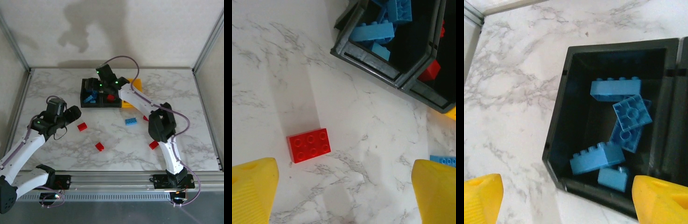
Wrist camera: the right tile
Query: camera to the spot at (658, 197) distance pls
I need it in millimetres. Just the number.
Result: 69
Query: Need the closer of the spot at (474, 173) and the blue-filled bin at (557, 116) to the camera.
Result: blue-filled bin at (557, 116)
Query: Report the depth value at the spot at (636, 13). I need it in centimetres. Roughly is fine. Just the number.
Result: 29
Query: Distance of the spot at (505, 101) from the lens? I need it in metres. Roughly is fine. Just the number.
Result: 0.38
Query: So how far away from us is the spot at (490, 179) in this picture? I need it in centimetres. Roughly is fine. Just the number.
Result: 8
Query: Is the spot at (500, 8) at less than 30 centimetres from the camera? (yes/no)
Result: No
